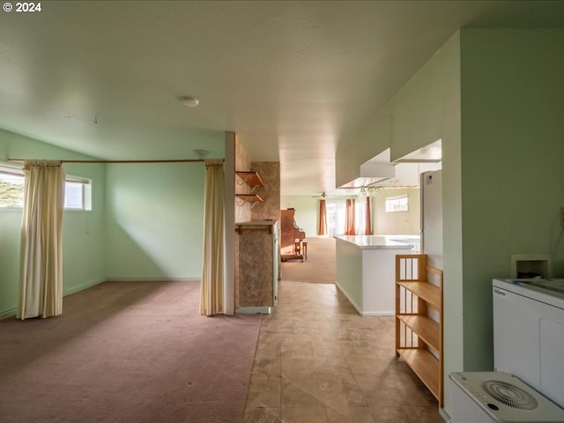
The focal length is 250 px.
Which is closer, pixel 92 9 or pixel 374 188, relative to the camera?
pixel 92 9

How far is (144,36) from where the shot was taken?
1406 mm

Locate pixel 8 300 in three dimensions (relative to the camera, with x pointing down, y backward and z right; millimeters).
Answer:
(1137, -3230, -3479)

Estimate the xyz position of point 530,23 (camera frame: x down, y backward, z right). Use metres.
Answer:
(-0.99, -1.34, 1.31)

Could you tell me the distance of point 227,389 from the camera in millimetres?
1843

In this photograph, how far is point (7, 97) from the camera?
2160 millimetres

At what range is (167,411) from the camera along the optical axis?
164 cm

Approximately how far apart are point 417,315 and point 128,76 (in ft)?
9.65

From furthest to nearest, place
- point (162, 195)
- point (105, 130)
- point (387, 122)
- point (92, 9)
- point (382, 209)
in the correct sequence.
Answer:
point (382, 209) → point (162, 195) → point (105, 130) → point (387, 122) → point (92, 9)

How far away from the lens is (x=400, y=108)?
2.06 meters

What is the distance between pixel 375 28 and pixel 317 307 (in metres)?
3.12

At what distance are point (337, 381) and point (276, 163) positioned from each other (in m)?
3.76

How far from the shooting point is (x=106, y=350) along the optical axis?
2.40 m

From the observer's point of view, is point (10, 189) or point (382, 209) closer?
point (10, 189)

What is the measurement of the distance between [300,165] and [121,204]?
3566 millimetres

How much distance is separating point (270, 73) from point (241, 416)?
2271 millimetres

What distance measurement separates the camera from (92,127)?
2.94 m

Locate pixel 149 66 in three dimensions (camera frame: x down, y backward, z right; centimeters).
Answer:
(-97, -171, -89)

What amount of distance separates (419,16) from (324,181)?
6186 millimetres

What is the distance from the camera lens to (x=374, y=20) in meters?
1.29

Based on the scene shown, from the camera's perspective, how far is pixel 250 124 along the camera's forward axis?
285 centimetres

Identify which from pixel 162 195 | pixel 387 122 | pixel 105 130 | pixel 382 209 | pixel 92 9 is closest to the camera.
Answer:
pixel 92 9

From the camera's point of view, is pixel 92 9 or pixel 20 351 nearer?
pixel 92 9
